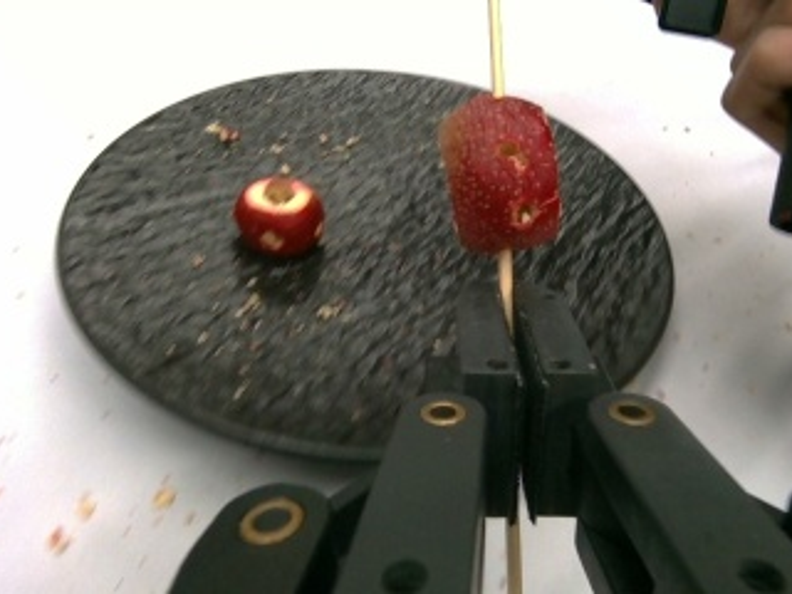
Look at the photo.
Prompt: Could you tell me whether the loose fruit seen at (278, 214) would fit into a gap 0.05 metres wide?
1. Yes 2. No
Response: 1.

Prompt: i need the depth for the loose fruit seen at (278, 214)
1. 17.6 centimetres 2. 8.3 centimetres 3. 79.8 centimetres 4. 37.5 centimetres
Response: 1.

